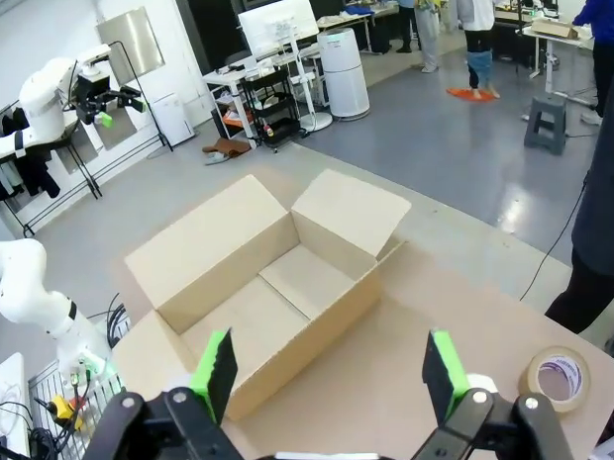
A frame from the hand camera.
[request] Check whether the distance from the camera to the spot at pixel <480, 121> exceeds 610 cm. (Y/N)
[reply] N
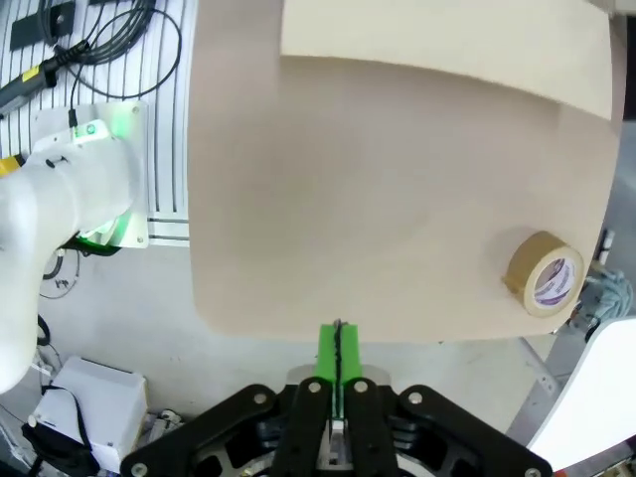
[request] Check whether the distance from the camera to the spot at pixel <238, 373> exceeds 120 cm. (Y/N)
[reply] Y
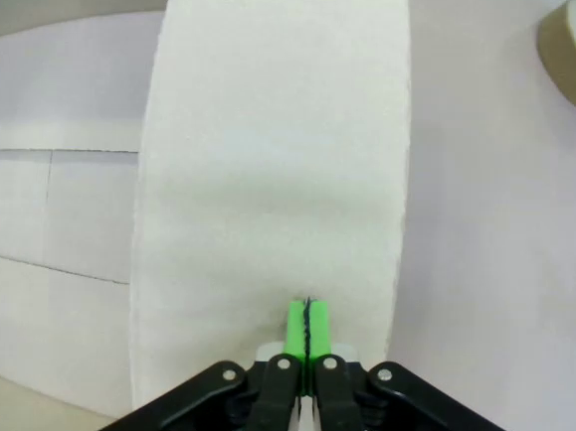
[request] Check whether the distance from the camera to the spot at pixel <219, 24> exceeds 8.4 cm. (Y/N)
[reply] Y
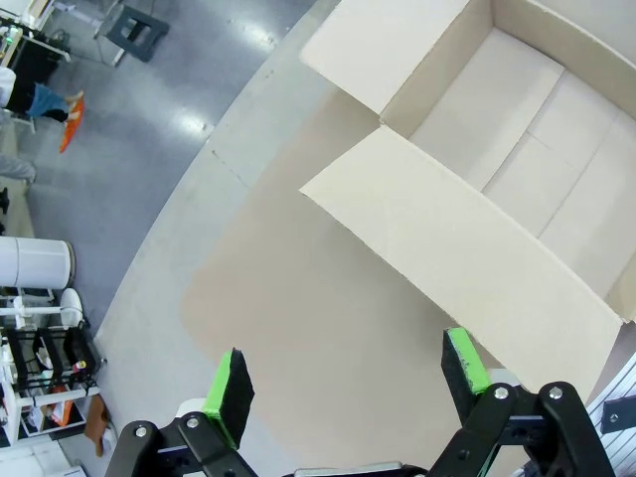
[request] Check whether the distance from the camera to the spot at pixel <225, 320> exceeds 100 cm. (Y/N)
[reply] N
